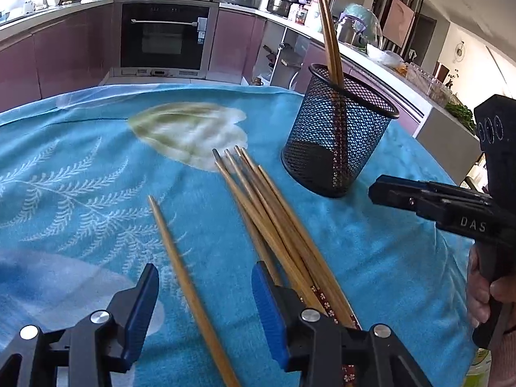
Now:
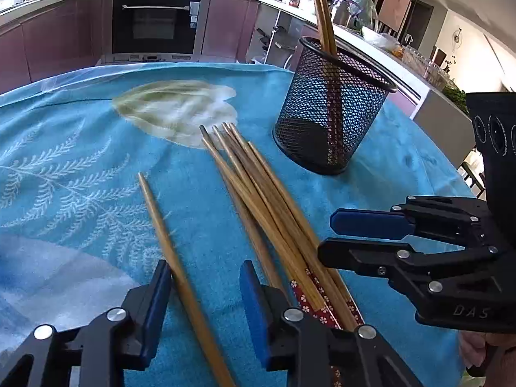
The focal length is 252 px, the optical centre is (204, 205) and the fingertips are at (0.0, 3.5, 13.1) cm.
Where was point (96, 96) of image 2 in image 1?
[111, 116]
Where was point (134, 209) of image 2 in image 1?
[152, 229]
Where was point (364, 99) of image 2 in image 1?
[368, 125]
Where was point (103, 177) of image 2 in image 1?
[122, 196]
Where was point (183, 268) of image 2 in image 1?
[195, 285]
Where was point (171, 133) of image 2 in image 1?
[185, 156]
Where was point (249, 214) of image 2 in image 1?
[259, 235]
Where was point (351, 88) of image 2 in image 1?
[356, 114]
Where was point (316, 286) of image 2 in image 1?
[321, 302]
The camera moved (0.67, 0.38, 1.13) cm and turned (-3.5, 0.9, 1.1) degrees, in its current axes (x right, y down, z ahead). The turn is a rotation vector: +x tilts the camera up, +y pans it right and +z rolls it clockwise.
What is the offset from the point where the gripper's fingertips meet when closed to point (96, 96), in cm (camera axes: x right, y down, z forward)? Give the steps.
Match in image 1: (111, 116)
Lens distortion: too large to triangulate
Depth ≈ 22.5 cm
Right of the camera ≈ -11.2 cm
Down from the camera ≈ -11.2 cm
From the fingertips = (right, down, depth) − fingertips = (-11.2, -11.2, 22.5) − (0.0, 3.5, 13.1) = (-11.2, -14.7, 9.4) cm
Between the fingers? no
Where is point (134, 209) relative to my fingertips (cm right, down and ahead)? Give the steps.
Match in image 1: (152, 229)
Lens distortion: too large to triangulate
Depth ≈ 15.2 cm
Right of the camera = (x − centre x) × depth / focal length = (134 − 204) × 15.2 / 252 = -4.2 cm
Down from the camera = (y − centre y) × depth / focal length = (209 − 205) × 15.2 / 252 = 0.2 cm
From the fingertips = (right, down, depth) − fingertips = (-4.2, 0.2, 15.2) − (0.0, 3.5, 13.1) = (-4.2, -3.3, 2.1) cm
Between the fingers? no
